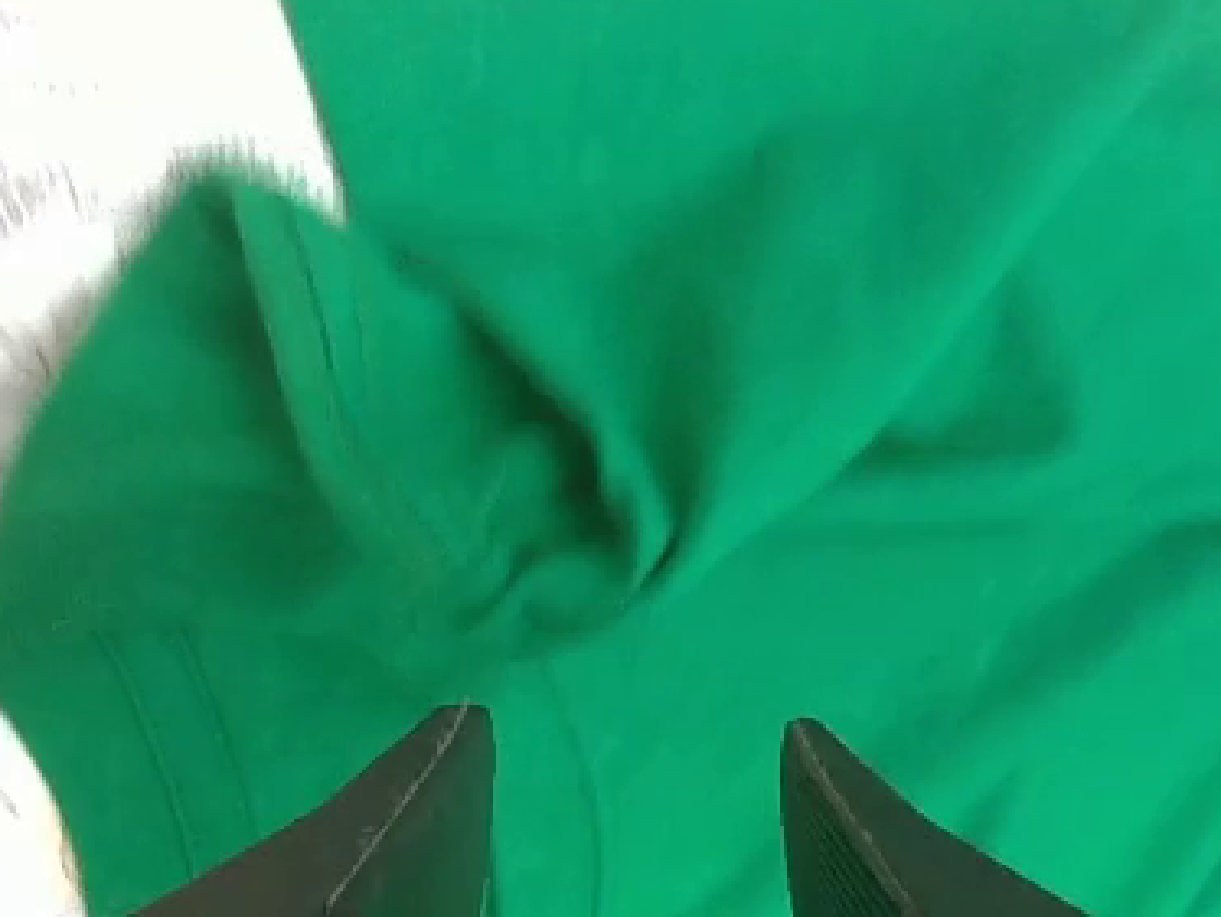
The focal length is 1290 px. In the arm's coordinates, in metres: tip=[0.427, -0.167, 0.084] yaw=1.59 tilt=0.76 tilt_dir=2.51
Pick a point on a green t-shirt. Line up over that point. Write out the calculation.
Green t-shirt: at (994, 331)
Where the gripper would land: (424, 599)
Offset right in the picture ≈ 0.116 m
Offset up in the picture ≈ 0.038 m
Picture right, in the arm's axes = (cos(yaw), sin(yaw)) = (cos(1.59), sin(1.59)) = (-0.019, 1.000)
Picture up, in the arm's axes = (-sin(yaw), cos(yaw)) = (-1.000, -0.019)
Move = offset right × picture right + offset up × picture up = 0.116 × (-0.019, 1.000) + 0.038 × (-1.000, -0.019) = (-0.040, 0.115) m
Goal = tip + move = (0.427, -0.167) + (-0.040, 0.115) = (0.387, -0.052) m
Distance to move = √((-0.040)² + 0.115²) = 0.122 m
Lined up to begin with (within 0.02 m)? 0.122 ≥ 0.02, so no
